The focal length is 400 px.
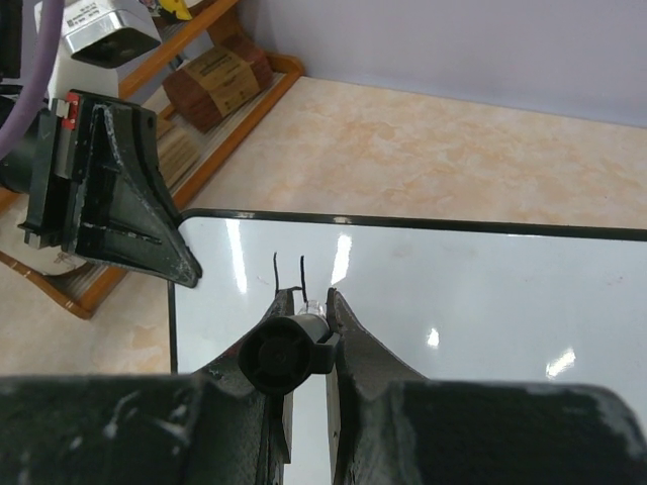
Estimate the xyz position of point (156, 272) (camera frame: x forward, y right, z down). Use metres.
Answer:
(0.258, -0.109, 0.017)

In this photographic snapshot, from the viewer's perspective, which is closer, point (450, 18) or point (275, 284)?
point (275, 284)

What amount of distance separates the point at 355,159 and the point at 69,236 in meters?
0.367

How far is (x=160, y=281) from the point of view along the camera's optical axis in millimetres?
496

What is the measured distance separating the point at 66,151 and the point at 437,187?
1.239 ft

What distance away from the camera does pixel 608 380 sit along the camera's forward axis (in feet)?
0.569

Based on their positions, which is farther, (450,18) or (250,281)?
(450,18)

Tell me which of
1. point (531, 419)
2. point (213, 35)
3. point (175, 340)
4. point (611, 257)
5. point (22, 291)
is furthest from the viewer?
point (213, 35)

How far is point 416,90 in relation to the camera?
0.575 metres

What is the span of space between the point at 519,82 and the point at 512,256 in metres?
0.397

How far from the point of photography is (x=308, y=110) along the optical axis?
60.2 centimetres

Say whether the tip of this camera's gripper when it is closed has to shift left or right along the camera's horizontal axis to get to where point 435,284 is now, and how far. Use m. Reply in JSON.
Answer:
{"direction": "right", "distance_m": 0.062}

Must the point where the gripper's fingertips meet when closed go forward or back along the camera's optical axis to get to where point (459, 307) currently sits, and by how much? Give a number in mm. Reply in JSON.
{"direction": "forward", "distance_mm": 52}

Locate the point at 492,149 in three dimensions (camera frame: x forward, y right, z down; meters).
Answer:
(0.482, 0.208, -0.119)

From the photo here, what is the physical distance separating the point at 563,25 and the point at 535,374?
406 mm

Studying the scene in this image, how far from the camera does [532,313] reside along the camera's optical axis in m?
0.188

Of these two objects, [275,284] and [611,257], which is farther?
[275,284]

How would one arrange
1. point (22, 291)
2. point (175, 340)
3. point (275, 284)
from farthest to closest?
point (22, 291)
point (175, 340)
point (275, 284)

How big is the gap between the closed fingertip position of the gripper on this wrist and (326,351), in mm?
65

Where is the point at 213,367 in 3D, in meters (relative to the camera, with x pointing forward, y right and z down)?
(0.081, -0.022, 0.025)

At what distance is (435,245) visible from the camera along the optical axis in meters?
0.206

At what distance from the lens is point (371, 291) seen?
8.63 inches

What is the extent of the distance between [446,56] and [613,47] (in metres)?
0.181

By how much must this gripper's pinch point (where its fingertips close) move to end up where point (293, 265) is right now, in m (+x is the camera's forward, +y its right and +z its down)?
(0.088, -0.014, -0.009)

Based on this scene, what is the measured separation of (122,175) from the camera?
241mm

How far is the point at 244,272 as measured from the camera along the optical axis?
250 mm

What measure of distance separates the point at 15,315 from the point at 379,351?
613 millimetres
